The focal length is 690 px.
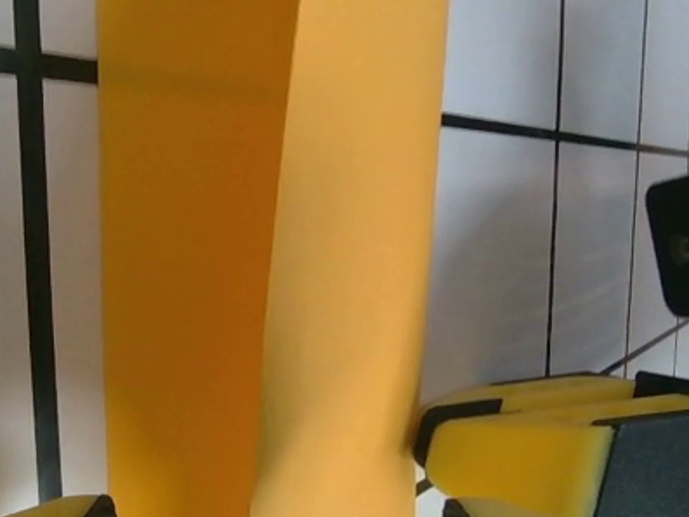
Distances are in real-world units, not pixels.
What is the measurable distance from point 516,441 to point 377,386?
33 millimetres

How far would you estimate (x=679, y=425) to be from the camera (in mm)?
150

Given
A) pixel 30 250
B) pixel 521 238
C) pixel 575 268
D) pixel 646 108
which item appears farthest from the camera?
pixel 646 108

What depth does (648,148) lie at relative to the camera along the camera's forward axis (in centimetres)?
34.5

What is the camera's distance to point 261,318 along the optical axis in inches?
5.32

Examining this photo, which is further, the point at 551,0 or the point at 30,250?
the point at 551,0

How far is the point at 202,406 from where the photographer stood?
124 mm

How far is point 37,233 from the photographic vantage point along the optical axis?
96 mm

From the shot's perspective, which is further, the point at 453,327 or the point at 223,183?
the point at 453,327

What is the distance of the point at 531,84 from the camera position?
23.2 cm

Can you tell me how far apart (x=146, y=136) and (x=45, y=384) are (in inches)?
1.68

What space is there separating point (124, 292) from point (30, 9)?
0.146 feet

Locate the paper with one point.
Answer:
(255, 292)

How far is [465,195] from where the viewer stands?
200 millimetres

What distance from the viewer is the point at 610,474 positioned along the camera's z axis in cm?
14.7

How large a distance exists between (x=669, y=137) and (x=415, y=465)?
0.890 ft

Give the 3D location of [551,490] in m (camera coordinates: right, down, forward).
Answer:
(0.043, 0.049, 0.148)

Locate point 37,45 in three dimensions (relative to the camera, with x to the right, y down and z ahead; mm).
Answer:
(-44, -30, 94)
